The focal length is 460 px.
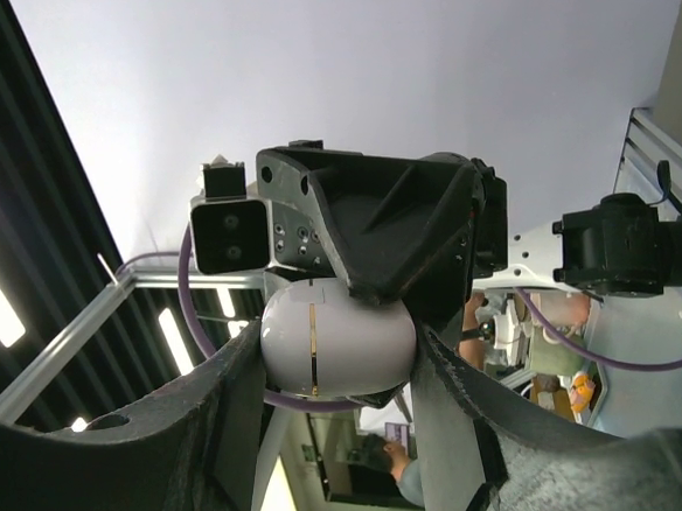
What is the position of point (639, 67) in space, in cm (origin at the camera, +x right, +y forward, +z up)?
(40.3, 60.7, 25.5)

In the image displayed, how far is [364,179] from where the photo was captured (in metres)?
0.196

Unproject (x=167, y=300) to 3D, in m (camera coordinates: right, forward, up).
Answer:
(-1.103, 2.935, -0.288)

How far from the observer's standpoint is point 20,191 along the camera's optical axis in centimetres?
218.2

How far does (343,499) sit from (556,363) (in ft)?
12.519

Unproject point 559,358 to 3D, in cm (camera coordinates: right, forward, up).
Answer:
(40.6, 82.8, -19.2)

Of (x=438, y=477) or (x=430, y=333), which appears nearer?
(x=438, y=477)

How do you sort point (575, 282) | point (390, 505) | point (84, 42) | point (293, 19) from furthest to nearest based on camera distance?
point (390, 505), point (84, 42), point (293, 19), point (575, 282)

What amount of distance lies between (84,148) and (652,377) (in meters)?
0.973

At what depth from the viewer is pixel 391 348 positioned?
0.124 meters

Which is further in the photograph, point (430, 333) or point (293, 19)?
point (293, 19)

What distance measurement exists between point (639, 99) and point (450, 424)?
71.8 centimetres

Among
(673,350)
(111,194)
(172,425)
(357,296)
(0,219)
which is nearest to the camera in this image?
(172,425)

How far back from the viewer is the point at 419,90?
678mm

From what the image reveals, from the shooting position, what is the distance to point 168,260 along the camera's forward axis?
946 mm

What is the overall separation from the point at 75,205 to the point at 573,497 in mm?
2806

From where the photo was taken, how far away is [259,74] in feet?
2.311

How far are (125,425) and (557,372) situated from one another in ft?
2.991

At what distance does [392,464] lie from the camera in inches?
112.14

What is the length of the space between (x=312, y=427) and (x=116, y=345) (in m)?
2.032

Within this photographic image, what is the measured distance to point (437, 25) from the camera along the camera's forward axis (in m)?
0.626

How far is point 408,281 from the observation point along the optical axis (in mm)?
130

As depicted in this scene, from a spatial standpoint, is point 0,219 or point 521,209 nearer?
point 521,209
